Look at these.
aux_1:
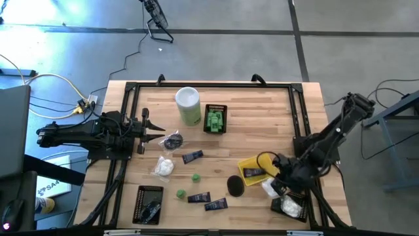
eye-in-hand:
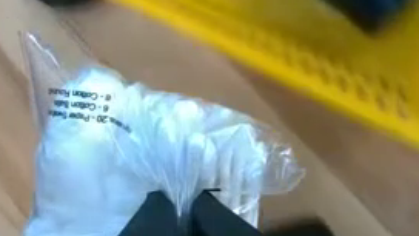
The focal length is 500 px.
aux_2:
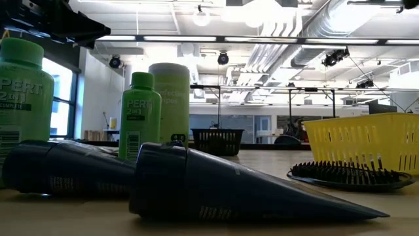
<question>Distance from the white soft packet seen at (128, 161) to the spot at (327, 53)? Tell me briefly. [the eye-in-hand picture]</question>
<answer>Around 13.2 cm, point to point.</answer>
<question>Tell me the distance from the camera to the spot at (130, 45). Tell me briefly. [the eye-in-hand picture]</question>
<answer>Estimated at 24.8 cm.</answer>
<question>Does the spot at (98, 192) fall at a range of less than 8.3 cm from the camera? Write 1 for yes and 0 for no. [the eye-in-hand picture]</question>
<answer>0</answer>
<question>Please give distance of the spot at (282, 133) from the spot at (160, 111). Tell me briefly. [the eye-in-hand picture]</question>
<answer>Roughly 12.4 cm in a straight line.</answer>
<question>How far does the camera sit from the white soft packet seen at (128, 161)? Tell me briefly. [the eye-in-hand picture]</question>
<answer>Depth: 11.5 cm.</answer>
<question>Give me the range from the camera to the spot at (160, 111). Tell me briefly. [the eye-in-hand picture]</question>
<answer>About 11.7 cm.</answer>
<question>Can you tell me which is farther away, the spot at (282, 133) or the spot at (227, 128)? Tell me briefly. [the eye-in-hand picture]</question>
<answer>The spot at (282, 133) is more distant.</answer>
